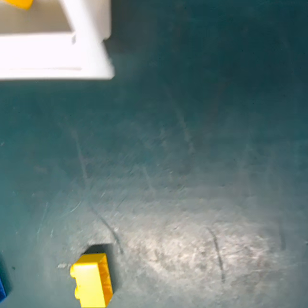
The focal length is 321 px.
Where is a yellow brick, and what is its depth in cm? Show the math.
Position in the image: (93, 279)
Edge pixels: (76, 284), (110, 278)
Size in pixels = √((110 - 76)² + (284 - 278)²) = 35 px
Actual size ≈ 2.5 cm
Depth = focal length × actual size / size in pixels = 321 × 2.5 / 35 = 22.9 cm
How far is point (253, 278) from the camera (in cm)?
21.1
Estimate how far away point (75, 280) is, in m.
0.247
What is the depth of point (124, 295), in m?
0.239
